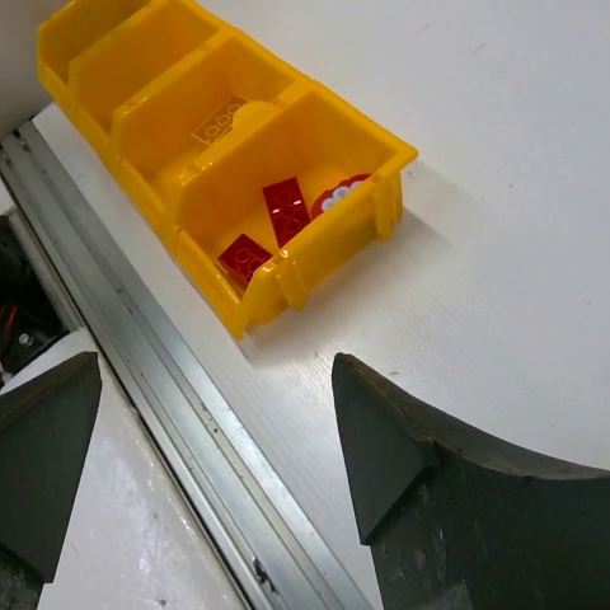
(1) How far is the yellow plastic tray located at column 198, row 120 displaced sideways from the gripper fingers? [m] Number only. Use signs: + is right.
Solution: -0.032
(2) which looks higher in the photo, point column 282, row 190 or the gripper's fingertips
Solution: point column 282, row 190
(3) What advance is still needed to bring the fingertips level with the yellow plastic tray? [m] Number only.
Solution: 0.379
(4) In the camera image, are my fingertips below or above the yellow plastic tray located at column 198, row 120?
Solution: below
